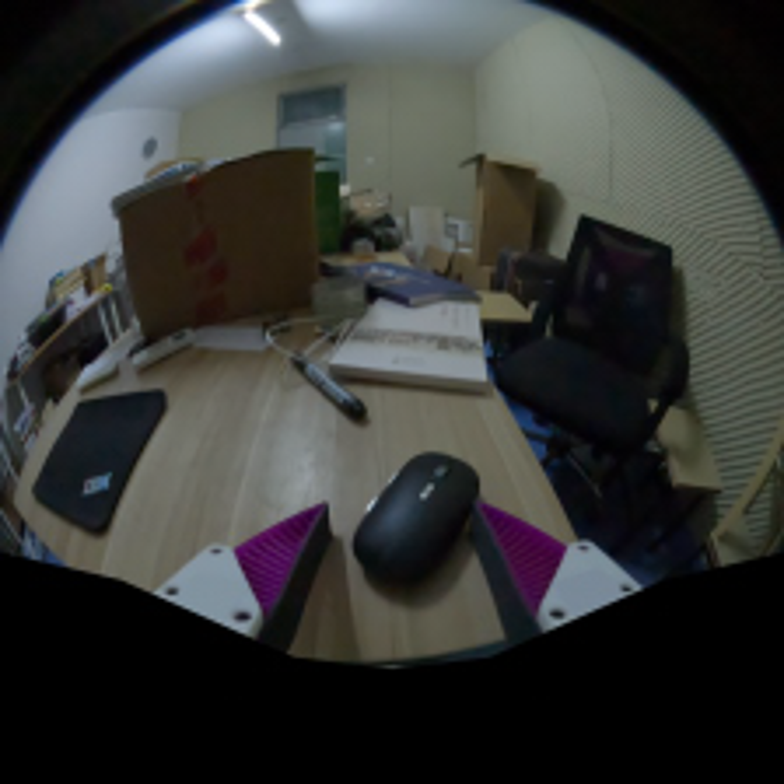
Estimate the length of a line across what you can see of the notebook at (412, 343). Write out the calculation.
Physical size: about 16.6 cm
Edges: (349, 341), (481, 347)
Apparent size = sqrt((481 - 349)^2 + (347 - 341)^2) = 132 px
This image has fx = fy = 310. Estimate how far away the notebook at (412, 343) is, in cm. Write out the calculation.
Distance from the camera = focal length * physical size / apparent size = 310 * 16.6 / 132 = 39.0 cm
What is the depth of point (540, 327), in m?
1.078
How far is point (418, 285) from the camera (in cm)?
55.2
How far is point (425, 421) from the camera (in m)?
0.285
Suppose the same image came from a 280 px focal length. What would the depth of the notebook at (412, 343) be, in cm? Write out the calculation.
Distance from the camera = focal length * physical size / apparent size = 280 * 16.6 / 132 = 35.2 cm
